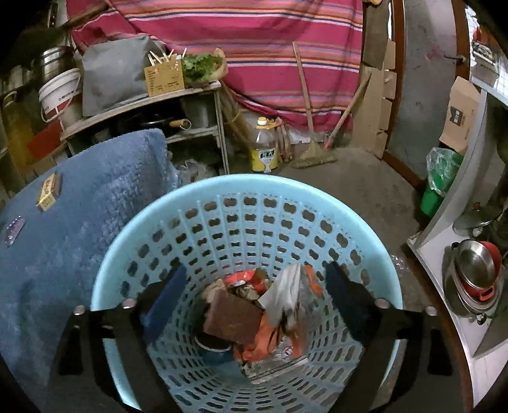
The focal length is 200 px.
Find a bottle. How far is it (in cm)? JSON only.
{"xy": [263, 155], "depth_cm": 101.8}
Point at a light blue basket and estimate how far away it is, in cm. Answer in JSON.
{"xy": [223, 225], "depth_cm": 24.7}
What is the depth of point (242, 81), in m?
0.98
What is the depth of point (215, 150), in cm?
101.6
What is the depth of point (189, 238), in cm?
23.0
